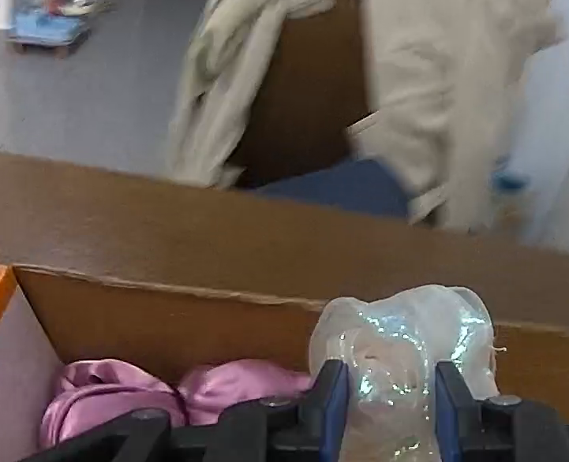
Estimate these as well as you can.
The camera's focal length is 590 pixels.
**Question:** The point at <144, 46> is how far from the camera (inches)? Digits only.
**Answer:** 103.2

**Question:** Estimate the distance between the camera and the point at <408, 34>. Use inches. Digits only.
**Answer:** 32.2

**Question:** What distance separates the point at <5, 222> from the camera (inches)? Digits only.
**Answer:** 13.8

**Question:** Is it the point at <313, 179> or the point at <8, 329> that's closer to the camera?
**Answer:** point at <8, 329>

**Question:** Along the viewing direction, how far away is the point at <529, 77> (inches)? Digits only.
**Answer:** 64.6

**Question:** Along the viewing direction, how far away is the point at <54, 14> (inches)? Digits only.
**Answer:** 96.4

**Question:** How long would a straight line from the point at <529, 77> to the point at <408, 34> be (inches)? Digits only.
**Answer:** 39.8

